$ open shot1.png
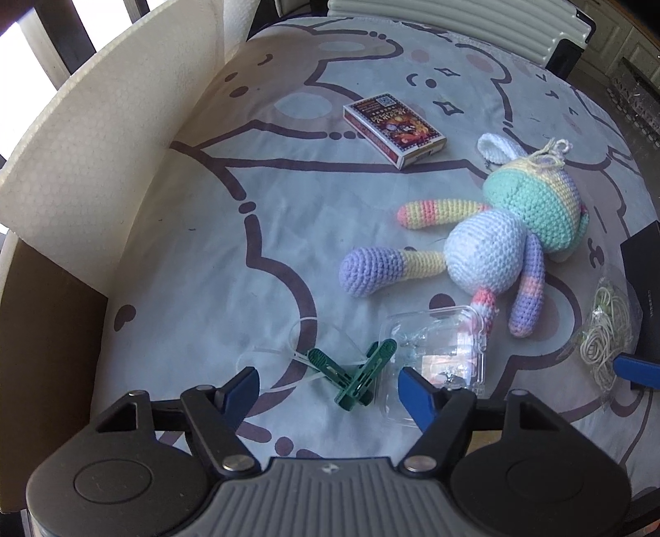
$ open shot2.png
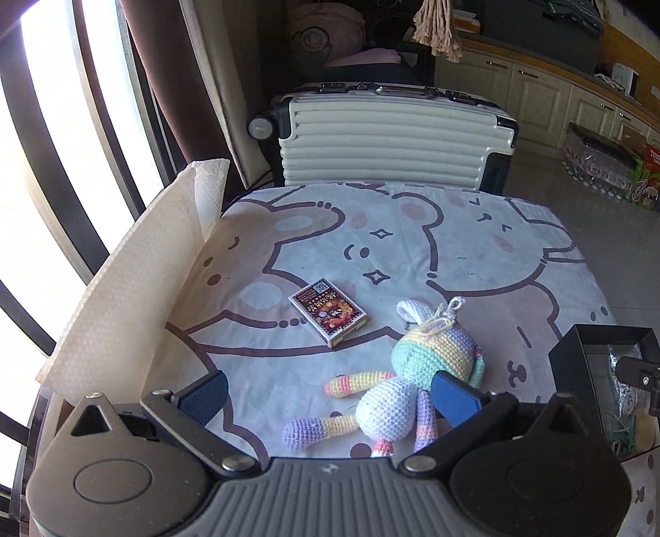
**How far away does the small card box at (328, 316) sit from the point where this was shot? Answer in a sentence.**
The camera depth at the small card box at (328, 316) is 37.3cm.

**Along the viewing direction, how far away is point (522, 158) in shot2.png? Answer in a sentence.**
The distance between the lens and point (522, 158) in shot2.png is 115.3cm.

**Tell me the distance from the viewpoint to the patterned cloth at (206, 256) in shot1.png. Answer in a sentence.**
The camera is separated from the patterned cloth at (206, 256) in shot1.png by 21.8cm.

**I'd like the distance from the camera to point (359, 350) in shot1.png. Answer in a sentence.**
Point (359, 350) in shot1.png appears at a camera distance of 19.8cm.

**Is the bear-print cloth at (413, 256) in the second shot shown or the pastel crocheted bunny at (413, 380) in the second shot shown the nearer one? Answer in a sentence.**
In the depth comparison of the bear-print cloth at (413, 256) in the second shot shown and the pastel crocheted bunny at (413, 380) in the second shot shown, the closer one is the pastel crocheted bunny.

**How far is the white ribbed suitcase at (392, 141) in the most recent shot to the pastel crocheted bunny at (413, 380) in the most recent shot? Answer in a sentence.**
The white ribbed suitcase at (392, 141) in the most recent shot and the pastel crocheted bunny at (413, 380) in the most recent shot are 45.3cm apart.

